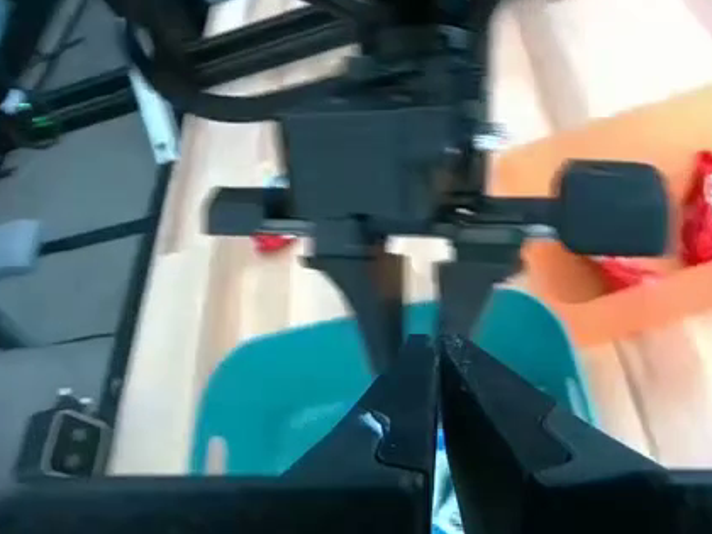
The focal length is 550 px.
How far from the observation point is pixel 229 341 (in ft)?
1.417

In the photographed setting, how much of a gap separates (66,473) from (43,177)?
2247mm

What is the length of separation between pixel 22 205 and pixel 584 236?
2.457 metres

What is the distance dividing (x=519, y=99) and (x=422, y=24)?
30.1cm

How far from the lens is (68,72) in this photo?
8.915 feet

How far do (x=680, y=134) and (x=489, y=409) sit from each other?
354mm

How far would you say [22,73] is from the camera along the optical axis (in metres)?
2.771

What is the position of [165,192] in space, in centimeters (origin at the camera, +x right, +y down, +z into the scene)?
(-19.0, -7.5, 56.7)

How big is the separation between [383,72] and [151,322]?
1.123ft

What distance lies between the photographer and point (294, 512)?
0.034 meters

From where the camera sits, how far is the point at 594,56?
0.470 metres

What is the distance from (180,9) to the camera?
635 mm

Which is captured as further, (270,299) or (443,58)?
(270,299)

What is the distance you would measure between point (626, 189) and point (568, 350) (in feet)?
0.347

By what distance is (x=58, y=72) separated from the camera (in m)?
2.757

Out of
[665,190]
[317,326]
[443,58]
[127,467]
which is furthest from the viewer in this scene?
[127,467]

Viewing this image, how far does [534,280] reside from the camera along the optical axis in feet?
1.209

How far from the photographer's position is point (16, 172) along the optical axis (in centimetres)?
238.5

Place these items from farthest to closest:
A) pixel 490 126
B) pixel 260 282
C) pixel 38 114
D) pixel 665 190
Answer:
pixel 38 114
pixel 260 282
pixel 490 126
pixel 665 190

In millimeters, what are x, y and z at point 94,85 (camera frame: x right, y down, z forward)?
(-324, -226, 707)

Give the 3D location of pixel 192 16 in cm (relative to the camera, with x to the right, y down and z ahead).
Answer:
(-19.4, -30.0, 67.2)

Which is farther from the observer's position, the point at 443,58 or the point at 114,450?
the point at 114,450

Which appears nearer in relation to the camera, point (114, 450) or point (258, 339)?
point (258, 339)
